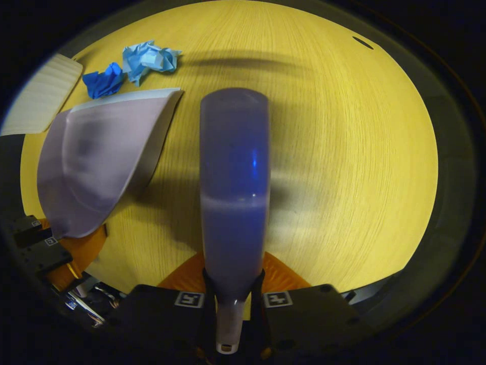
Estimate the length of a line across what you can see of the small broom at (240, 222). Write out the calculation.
Actual span ≈ 3.8 cm
Edges: (202, 222), (266, 222)
Span in the image = 266 - 202 = 64 px
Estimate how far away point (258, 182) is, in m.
0.08
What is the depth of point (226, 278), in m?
0.09
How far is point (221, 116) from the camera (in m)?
0.07
